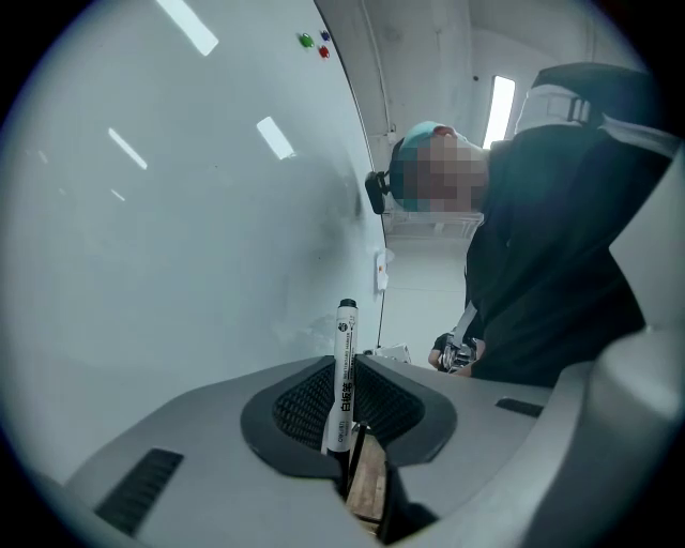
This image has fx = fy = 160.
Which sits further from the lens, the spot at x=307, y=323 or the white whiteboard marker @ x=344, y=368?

the spot at x=307, y=323

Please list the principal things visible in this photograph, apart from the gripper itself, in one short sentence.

The photograph shows a glossy white board, a marker, small coloured round objects on the board, and a person in a cap and dark top.

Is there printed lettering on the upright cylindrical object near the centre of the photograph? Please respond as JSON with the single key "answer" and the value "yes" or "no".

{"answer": "yes"}

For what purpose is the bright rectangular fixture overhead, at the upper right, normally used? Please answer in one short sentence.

It is normally used to illuminate a room.

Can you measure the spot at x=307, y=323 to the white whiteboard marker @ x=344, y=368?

approx. 9.4cm

